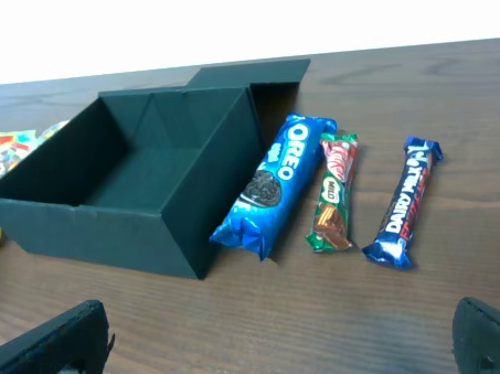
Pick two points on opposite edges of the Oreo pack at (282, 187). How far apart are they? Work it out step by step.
True span: about 4.3 cm
Endpoints: (256, 170), (298, 197)
Span in pixels = sqrt((298 - 256)^2 + (197 - 170)^2) = 50 px
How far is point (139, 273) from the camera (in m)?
0.313
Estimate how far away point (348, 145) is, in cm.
33.9
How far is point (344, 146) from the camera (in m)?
0.337
